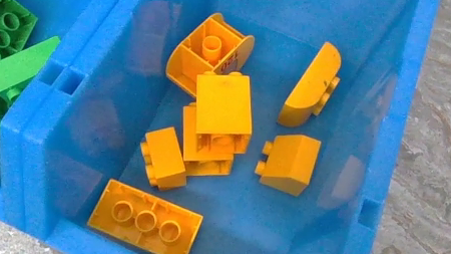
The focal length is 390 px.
What's the biggest dimension of the orange-yellow lego at column 131, row 215?
I'd guess 6.3 cm.
Is the orange-yellow lego at column 131, row 215 more than 6 cm wide, edge to edge?
No.
At what distance from the camera does the green brick at column 8, row 74 appear?
The depth is 23.6 cm.
